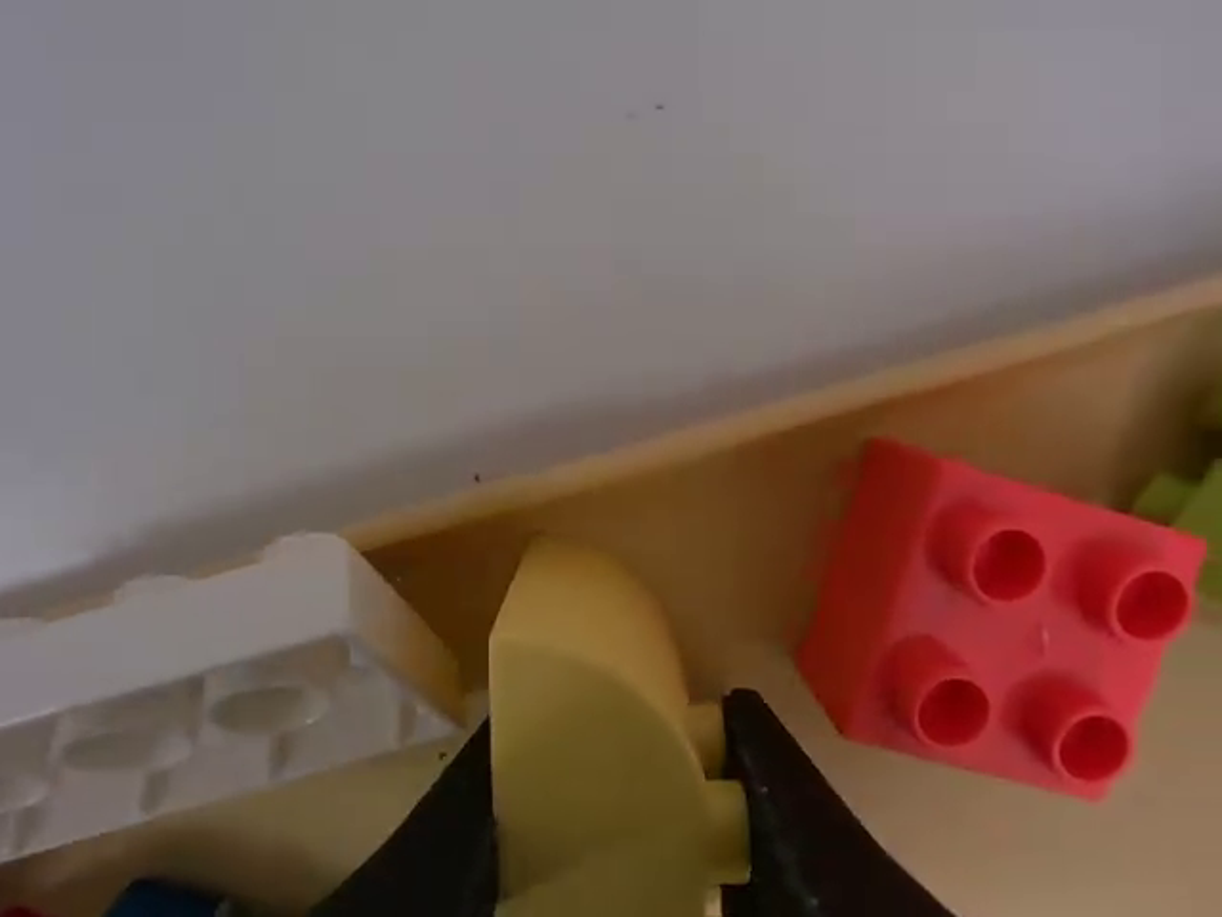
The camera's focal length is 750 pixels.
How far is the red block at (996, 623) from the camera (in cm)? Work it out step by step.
True span ~ 3.2 cm
Edge pixels: (951, 765), (1039, 488)
Span in pixels = sqrt((1039 - 951)**2 + (765 - 488)**2) = 291 px
Distance = focal length * true span / span in pixels = 750 * 3.2 / 291 = 8.2 cm
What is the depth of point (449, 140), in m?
0.09
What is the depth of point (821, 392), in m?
0.09
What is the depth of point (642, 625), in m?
0.08
